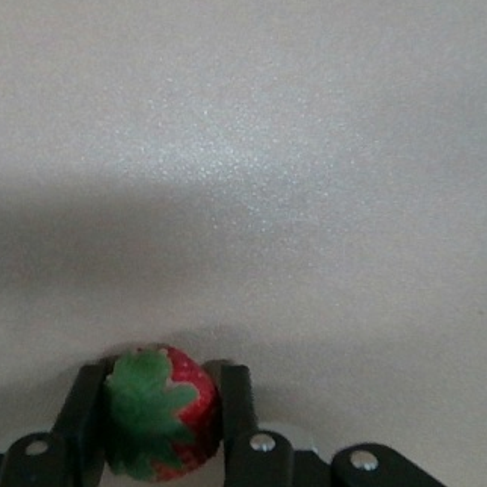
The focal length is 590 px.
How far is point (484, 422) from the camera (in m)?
0.17
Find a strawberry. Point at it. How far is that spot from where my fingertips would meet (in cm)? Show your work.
Where the fingertips would meet: pixel (164, 400), depth: about 16.4 cm
Strawberry: pixel (158, 413), depth: about 13.7 cm
Ahead = object depth - fingertip depth = 13.7 - 16.4 = -2.7 cm
Right of the fingertips: about 0.0 cm
Down from the fingertips: about -0.7 cm
Total distance = sqrt(ahead^2 + right^2 + down^2) = sqrt((-2.7)^2 + 0.0^2 + (-0.7)^2) = 2.8 cm
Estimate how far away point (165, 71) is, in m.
0.17
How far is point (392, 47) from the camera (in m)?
0.17
